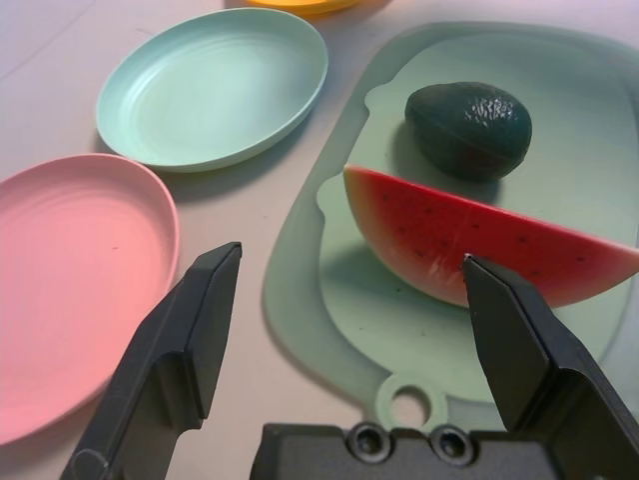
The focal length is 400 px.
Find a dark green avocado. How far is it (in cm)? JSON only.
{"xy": [471, 127], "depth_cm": 22.7}
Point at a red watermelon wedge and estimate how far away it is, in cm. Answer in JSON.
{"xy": [420, 229], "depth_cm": 18.2}
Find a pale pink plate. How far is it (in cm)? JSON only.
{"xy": [90, 232], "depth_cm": 27.9}
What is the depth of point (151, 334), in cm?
8.2
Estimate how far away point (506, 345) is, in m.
0.096
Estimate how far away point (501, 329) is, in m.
0.100
